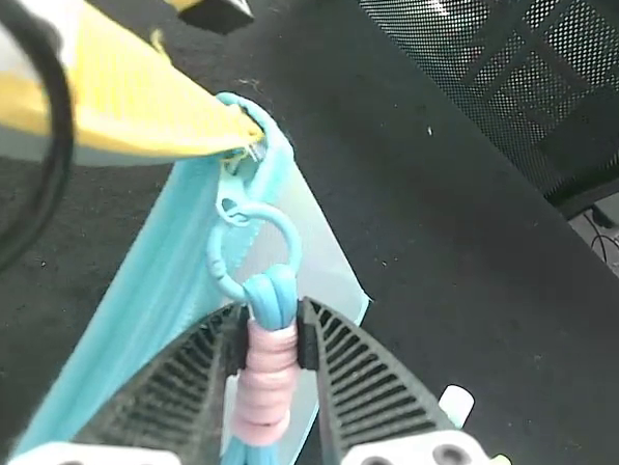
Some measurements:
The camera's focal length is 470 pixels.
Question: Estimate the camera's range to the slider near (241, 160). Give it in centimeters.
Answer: About 15.8cm

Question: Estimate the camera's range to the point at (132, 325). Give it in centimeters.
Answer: About 15.8cm

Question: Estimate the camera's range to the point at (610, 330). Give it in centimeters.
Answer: About 40.8cm

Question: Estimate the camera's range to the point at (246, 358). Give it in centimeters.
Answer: About 13.1cm

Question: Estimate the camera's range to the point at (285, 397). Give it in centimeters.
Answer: About 13.4cm

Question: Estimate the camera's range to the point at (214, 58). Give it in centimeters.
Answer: About 41.3cm

